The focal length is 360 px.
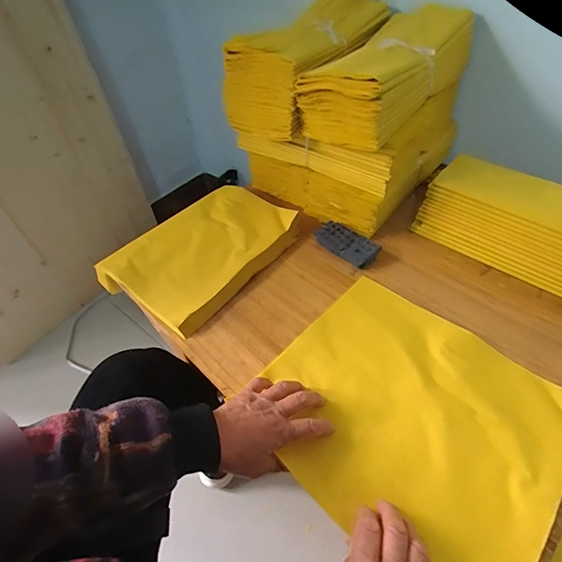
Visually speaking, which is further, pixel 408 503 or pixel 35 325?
pixel 35 325

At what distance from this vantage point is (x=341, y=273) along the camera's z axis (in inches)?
23.20

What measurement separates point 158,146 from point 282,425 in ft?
3.853

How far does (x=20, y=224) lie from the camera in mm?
903

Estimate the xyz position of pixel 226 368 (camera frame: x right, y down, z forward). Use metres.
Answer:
(-0.074, 0.117, 0.492)

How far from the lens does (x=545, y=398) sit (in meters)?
0.440

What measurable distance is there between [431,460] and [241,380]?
239 mm

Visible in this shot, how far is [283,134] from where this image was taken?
587 mm

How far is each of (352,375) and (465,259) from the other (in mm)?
297

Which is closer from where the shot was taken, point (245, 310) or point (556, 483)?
point (556, 483)

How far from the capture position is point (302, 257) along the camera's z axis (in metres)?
0.622

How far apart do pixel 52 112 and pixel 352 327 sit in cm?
86.0

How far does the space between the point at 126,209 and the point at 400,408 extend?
1014mm

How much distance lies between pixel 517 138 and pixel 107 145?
3.455ft

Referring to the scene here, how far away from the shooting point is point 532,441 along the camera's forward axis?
16.27 inches

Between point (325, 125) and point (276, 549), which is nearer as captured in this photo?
point (325, 125)

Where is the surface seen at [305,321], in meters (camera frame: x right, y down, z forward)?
(0.035, 0.059, 0.533)

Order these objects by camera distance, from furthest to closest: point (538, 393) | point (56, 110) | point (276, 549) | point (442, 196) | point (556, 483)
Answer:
1. point (56, 110)
2. point (276, 549)
3. point (442, 196)
4. point (538, 393)
5. point (556, 483)

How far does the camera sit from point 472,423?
432mm

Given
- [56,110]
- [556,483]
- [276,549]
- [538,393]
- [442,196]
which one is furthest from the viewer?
[56,110]

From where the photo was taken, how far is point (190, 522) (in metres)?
0.745

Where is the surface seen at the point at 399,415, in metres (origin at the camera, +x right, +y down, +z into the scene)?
(0.142, 0.161, 0.444)

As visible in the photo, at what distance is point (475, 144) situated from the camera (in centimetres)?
89.7
